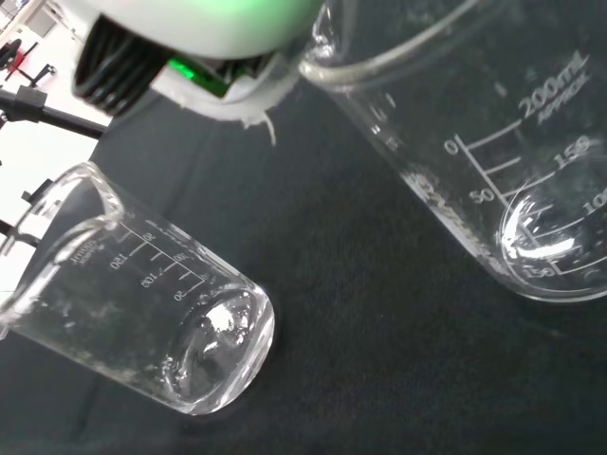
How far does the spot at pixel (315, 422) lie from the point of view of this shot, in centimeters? Depth: 20.6 cm.
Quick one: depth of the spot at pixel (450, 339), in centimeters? Close to 18.9 cm.
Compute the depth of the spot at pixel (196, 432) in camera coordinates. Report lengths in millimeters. About 245 mm from the camera.
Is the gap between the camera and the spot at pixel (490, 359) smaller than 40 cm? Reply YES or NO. YES
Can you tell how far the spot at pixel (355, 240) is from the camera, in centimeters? About 25.0 cm.
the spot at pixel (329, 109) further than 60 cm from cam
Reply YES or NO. NO
